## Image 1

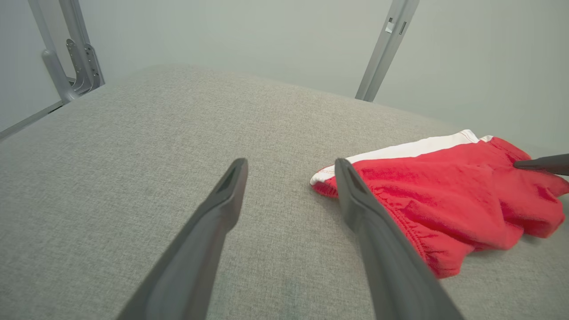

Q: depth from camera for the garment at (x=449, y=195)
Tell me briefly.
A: Maybe 20.1 cm.
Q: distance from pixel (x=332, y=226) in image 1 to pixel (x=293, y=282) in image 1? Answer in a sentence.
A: I get 6.0 cm.
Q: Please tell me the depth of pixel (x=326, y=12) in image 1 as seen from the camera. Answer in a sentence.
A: The camera is 61.1 cm from pixel (x=326, y=12) in image 1.
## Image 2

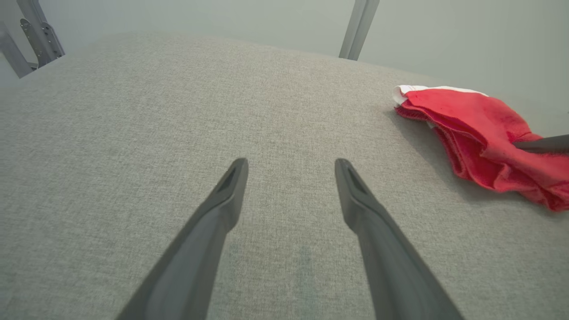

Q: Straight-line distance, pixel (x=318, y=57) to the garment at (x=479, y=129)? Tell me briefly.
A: Somewhere around 27.2 cm.
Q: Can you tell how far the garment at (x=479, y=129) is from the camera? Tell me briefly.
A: Approximately 19.1 cm.
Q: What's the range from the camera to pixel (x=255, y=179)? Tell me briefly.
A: Somewhere near 17.7 cm.
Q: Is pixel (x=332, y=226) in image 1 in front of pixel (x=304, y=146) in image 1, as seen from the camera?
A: yes
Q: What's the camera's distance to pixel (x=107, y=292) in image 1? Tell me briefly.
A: Maybe 13.8 cm.
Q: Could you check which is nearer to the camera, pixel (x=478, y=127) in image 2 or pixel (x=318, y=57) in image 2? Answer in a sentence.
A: Pixel (x=478, y=127) in image 2 is in front.
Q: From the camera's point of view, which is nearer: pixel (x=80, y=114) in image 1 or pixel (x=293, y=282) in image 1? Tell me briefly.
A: Pixel (x=293, y=282) in image 1.
